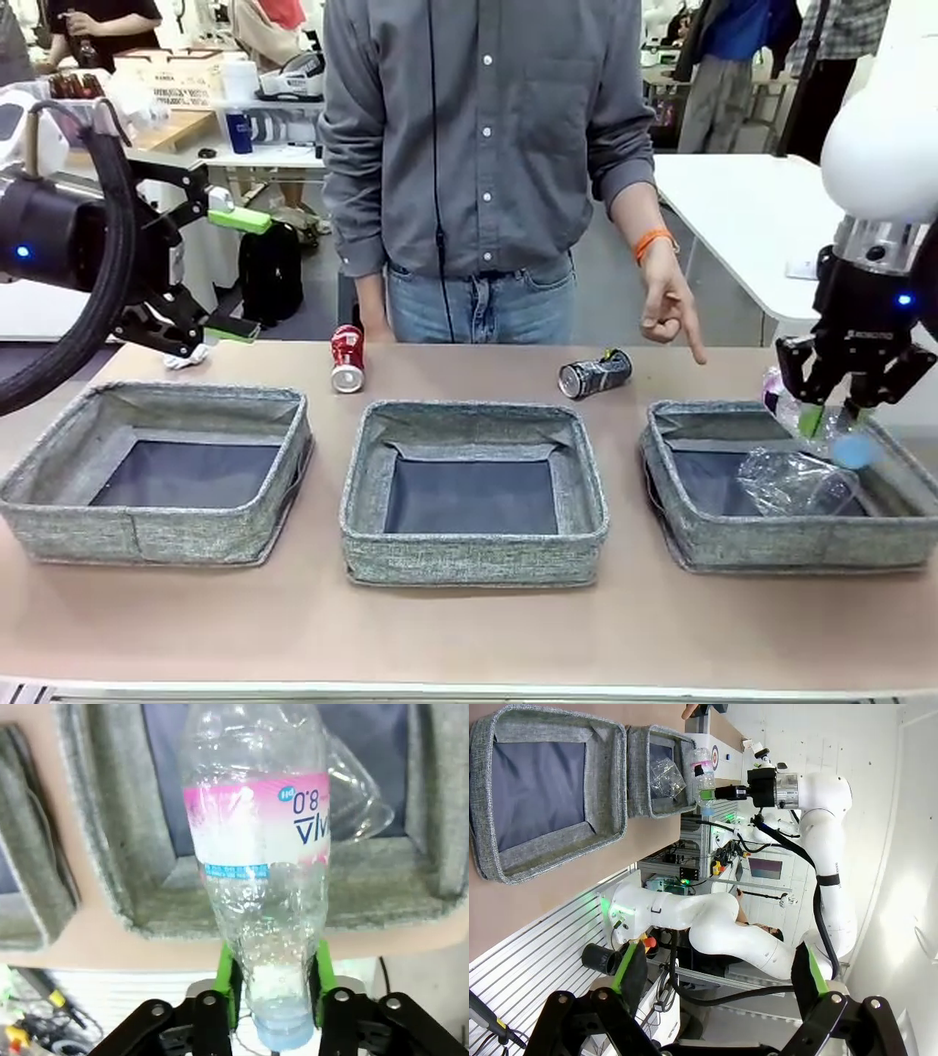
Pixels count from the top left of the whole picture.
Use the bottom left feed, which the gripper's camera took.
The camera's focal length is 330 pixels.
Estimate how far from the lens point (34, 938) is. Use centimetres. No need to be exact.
It's about 32 cm away.

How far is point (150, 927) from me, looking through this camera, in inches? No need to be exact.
About 11 in.

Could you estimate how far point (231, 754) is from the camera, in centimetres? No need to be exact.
About 9 cm from the camera.

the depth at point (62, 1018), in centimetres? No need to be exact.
I'd estimate 75 cm.

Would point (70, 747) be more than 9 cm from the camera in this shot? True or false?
True.

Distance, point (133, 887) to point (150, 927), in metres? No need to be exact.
Looks like 0.05 m.

